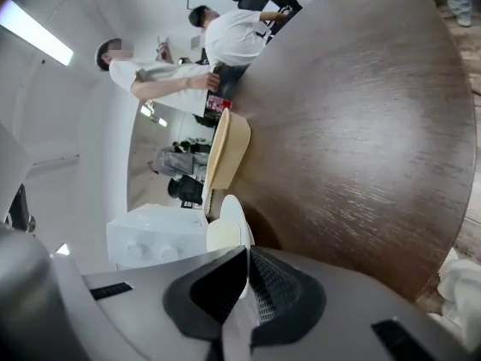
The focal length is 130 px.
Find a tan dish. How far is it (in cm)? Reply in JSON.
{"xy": [233, 133], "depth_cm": 20.0}
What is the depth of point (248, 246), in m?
0.10
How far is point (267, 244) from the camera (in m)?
0.13
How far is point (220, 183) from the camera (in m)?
0.25
